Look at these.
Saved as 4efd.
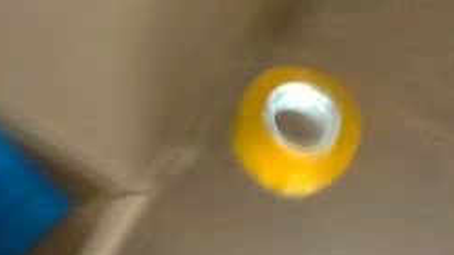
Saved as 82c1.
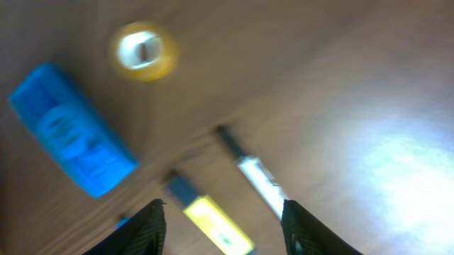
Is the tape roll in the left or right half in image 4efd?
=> right
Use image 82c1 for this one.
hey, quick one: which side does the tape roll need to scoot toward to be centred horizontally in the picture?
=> right
